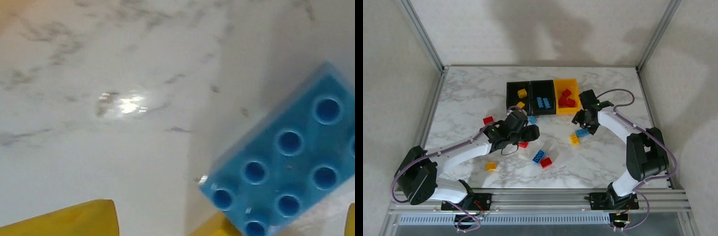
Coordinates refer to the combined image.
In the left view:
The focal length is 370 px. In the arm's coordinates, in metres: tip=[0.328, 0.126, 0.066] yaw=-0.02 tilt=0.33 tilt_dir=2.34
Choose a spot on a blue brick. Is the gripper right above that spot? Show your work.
Blue brick: pixel (298, 153)
Where the gripper would land: (254, 169)
Gap right in the picture ≈ 0.014 m
Gap up in the picture ≈ 0.007 m
Picture right, in the arm's axes = (cos(yaw), sin(yaw)) = (cos(-0.02), sin(-0.02)) = (1.000, -0.020)
Picture up, in the arm's axes = (-sin(yaw), cos(yaw)) = (0.020, 1.000)
Move = gap right · picture right + gap up · picture up = 0.014 · (1.000, -0.020) + 0.007 · (0.020, 1.000) = (0.014, 0.007) m
Goal = tip + move = (0.328, 0.126) + (0.014, 0.007) = (0.342, 0.133) m
Length of the move = √(0.014² + 0.007²) = 0.016 m
Lined up (within 0.02 m)? 0.016 < 0.02, so yes
